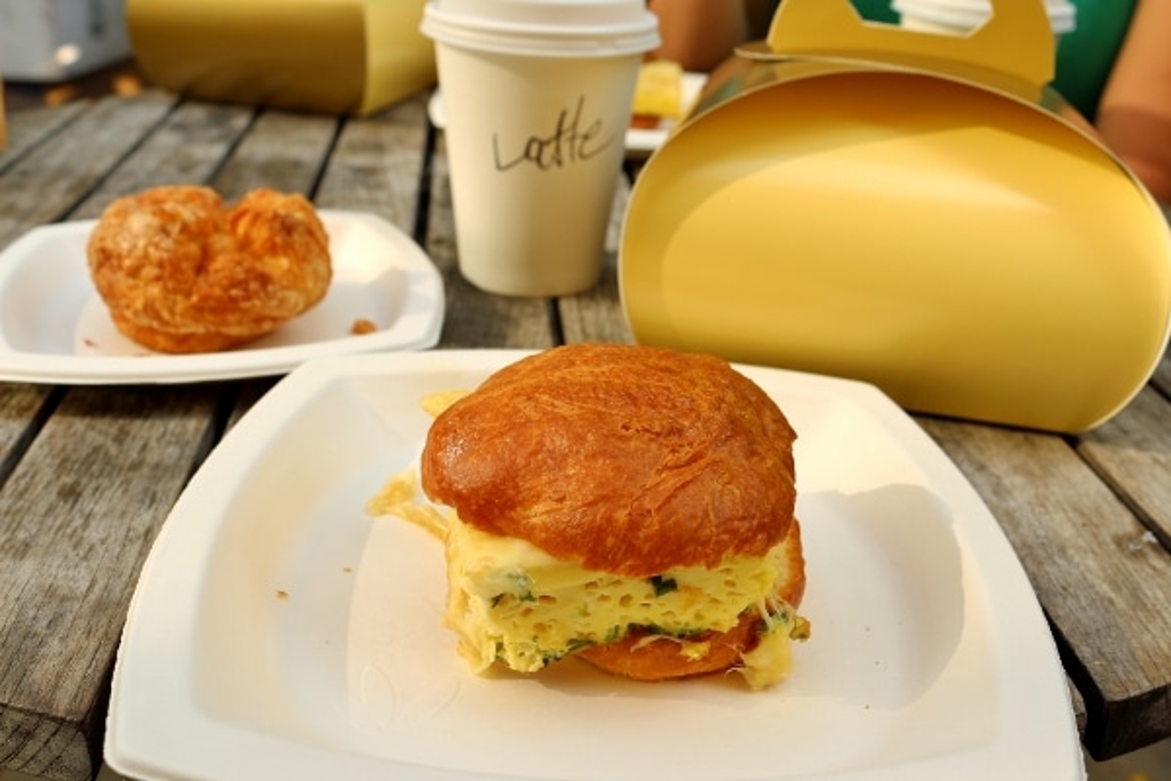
From this vantage point, how far off is the scrambled egg filling at (588, 602)?
a) 58.5 centimeters
b) 40.9 centimeters
c) 83.6 centimeters
Answer: b)
From this vantage point, how far off is the pastry on plate at (207, 266)?
a) 32.5 centimeters
b) 54.8 centimeters
Answer: b)
From this vantage point, how far off is the golden brown pastry at (621, 514)?
a) 19.7 centimeters
b) 39.6 centimeters
c) 160.4 centimeters
d) 79.7 centimeters
Answer: b)
From this vantage point, how far off is the surface at (875, 553)?
a) 23.7 centimeters
b) 46.4 centimeters
Answer: b)
From this vantage point, how far off is the surface at (422, 565)?
a) 45.1 centimeters
b) 64.7 centimeters
Answer: a)
